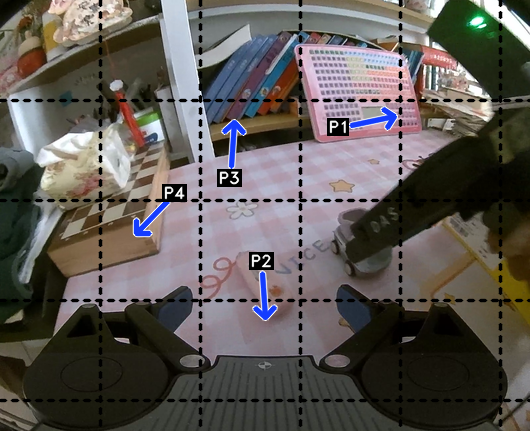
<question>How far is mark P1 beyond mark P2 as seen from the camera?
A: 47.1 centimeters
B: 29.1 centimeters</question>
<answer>B: 29.1 centimeters</answer>
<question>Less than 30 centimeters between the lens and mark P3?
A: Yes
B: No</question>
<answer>B: No</answer>
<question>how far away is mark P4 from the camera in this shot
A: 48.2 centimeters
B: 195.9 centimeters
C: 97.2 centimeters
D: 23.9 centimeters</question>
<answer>D: 23.9 centimeters</answer>
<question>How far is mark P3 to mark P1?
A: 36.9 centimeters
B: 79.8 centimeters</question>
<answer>A: 36.9 centimeters</answer>
